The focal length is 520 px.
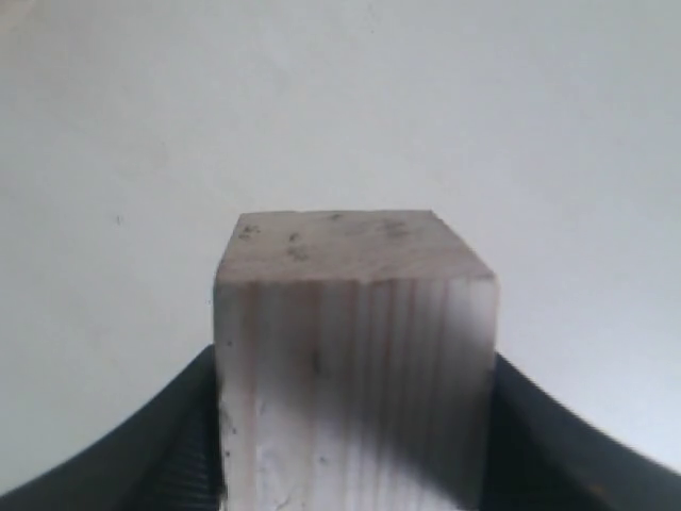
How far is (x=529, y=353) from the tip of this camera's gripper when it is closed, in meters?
0.184

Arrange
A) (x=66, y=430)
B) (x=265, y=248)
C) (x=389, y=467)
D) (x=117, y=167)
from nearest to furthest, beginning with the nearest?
1. (x=389, y=467)
2. (x=265, y=248)
3. (x=117, y=167)
4. (x=66, y=430)

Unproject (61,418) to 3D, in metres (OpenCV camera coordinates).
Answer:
(-0.132, 0.087, 0.251)

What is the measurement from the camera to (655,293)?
0.275m

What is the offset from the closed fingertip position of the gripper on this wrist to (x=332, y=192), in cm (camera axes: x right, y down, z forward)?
(-0.5, -5.4, 12.2)

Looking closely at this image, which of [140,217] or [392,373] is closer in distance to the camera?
[392,373]

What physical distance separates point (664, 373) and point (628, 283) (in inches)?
2.33

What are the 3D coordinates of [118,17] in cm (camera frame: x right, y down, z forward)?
(-8.9, -8.8, 21.5)

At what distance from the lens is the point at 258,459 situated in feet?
0.235

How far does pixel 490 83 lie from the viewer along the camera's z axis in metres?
0.239

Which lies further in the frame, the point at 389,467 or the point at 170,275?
the point at 170,275

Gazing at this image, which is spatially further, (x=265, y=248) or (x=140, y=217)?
(x=140, y=217)

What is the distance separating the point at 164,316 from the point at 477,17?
196mm

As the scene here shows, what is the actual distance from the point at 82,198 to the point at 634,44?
0.258 metres

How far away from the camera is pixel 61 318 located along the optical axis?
9.47 inches

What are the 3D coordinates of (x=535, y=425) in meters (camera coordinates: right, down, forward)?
(0.029, 0.028, 0.079)

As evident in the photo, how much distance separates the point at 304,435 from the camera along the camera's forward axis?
0.258 feet

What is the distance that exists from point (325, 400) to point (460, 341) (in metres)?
0.024

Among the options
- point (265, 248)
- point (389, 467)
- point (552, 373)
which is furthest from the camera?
point (552, 373)

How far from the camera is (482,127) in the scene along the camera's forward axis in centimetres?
24.4

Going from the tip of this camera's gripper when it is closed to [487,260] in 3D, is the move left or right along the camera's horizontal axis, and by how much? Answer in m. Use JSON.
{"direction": "right", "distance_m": 0.072}

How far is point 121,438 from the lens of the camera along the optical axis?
0.077 meters

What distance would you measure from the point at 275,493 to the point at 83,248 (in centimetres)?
20.3

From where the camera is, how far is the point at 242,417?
0.086 metres

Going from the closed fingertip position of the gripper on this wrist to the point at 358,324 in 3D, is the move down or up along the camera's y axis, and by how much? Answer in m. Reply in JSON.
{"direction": "up", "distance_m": 0.020}

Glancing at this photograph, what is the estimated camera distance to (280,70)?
0.227 m
